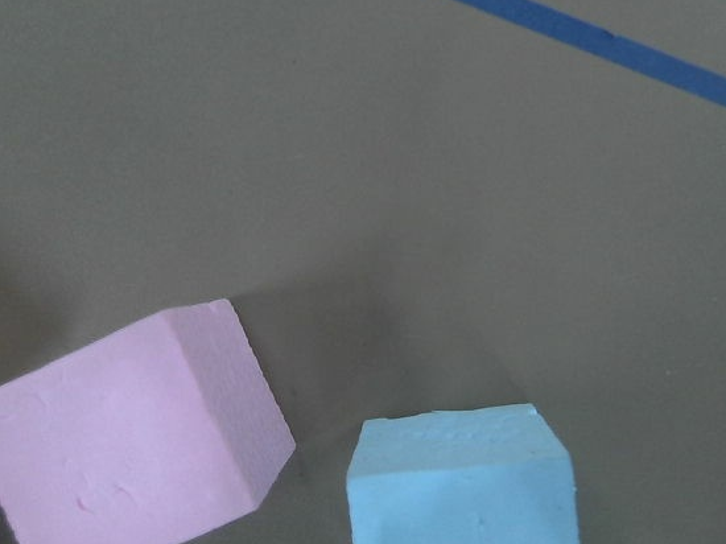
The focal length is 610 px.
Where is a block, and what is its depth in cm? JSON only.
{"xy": [149, 437], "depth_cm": 16.1}
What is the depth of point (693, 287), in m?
0.224
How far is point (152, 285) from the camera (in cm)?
22.0
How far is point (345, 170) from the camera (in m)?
0.220
